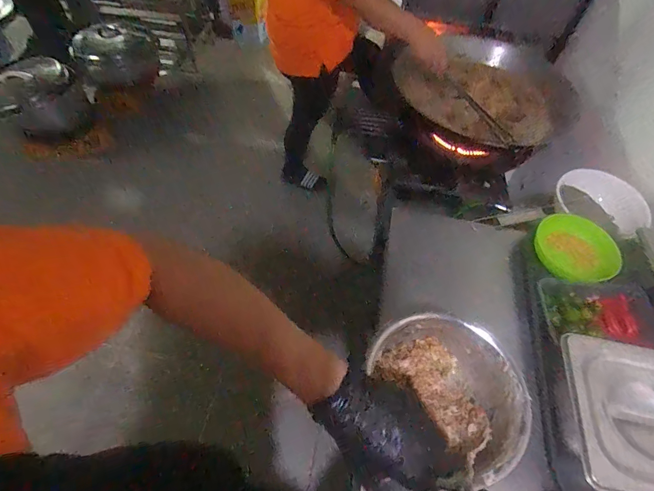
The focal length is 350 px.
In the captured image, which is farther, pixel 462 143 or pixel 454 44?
pixel 454 44

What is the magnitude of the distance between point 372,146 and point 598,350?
1.012 metres

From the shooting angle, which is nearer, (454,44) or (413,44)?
(413,44)

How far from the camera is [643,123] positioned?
115.5cm

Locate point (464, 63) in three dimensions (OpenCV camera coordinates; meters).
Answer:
(0.583, -0.766, 1.482)

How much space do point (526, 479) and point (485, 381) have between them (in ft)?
0.405

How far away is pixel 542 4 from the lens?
141.4cm

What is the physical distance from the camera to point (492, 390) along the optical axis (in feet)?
1.491

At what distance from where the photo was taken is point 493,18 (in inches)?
57.43

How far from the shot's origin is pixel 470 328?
17.99 inches

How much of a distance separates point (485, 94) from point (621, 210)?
66.5 centimetres

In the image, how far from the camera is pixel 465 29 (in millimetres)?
1466

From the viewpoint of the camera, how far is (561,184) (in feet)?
2.555

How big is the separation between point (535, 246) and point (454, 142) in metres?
0.701

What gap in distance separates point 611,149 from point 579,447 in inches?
44.59

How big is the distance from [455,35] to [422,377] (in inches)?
59.63

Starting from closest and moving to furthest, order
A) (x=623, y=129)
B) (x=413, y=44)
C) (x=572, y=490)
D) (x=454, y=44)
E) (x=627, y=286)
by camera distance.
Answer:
(x=572, y=490) < (x=627, y=286) < (x=413, y=44) < (x=623, y=129) < (x=454, y=44)

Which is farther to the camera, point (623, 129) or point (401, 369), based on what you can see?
point (623, 129)

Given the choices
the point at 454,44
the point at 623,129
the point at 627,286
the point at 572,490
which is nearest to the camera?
the point at 572,490

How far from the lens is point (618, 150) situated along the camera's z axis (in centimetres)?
114.3

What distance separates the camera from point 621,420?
41.0 cm

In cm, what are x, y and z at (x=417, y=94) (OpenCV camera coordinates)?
(30.1, -49.8, 116.4)

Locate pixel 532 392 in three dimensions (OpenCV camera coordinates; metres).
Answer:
(0.300, 0.214, 0.512)
